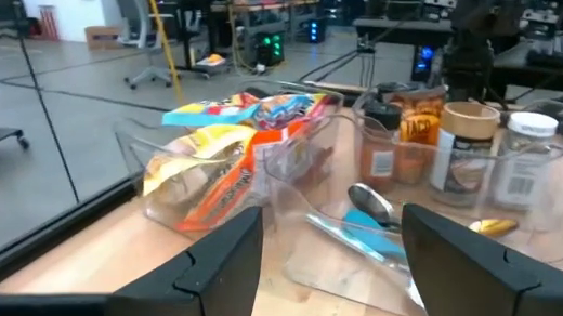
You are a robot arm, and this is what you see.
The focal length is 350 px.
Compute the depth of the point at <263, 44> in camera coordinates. roughly 4.61 metres
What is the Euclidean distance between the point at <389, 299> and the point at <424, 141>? roughly 0.22 metres
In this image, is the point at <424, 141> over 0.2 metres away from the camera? yes
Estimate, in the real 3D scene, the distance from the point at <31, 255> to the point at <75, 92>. roughly 4.02 metres
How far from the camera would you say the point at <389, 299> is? roughly 0.29 metres
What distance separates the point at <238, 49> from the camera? roughly 4.43 metres
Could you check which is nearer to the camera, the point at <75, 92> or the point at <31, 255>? the point at <31, 255>
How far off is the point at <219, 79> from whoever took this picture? roughly 4.07 metres
